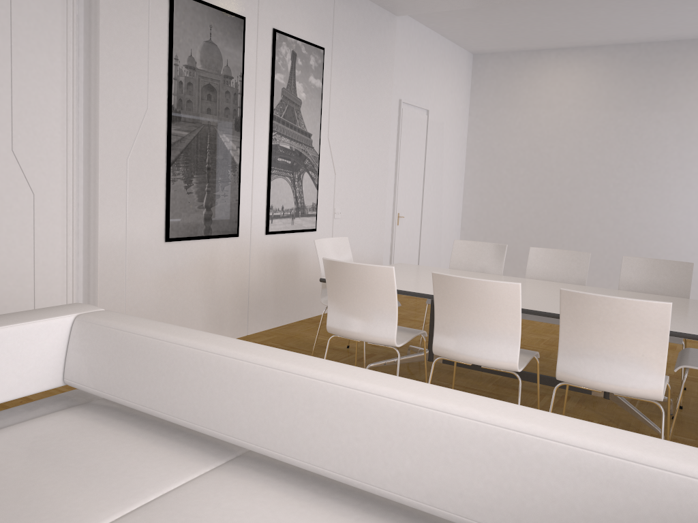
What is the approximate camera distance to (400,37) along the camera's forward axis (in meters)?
7.48

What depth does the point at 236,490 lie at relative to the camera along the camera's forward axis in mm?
1639

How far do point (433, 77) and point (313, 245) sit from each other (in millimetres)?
3700

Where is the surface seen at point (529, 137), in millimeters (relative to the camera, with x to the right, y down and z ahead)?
(2756, -1702, 9205)

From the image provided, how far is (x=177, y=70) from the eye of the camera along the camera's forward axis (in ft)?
14.2

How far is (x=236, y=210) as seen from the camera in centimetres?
499

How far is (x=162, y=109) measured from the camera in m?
4.26

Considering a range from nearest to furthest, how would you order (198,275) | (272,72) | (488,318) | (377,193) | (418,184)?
1. (488,318)
2. (198,275)
3. (272,72)
4. (377,193)
5. (418,184)

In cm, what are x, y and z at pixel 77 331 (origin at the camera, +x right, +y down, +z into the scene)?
(-96, 29, 215)

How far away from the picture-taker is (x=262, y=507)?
5.11ft

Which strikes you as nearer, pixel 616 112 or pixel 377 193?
pixel 377 193

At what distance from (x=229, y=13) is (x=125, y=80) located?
1161 millimetres

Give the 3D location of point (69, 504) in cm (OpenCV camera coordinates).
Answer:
(-71, 65, 153)

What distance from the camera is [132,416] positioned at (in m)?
2.12

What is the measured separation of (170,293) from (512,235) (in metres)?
6.31

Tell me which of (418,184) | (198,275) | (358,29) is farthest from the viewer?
(418,184)

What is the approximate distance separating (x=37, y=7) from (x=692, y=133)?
786 centimetres

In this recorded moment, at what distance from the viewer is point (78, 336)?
7.01 ft

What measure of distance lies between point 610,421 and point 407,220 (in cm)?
472

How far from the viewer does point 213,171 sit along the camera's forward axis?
15.5 feet

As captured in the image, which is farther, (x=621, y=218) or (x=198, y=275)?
(x=621, y=218)

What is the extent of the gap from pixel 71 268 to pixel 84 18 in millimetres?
1605

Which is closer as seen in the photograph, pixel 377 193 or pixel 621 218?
pixel 377 193
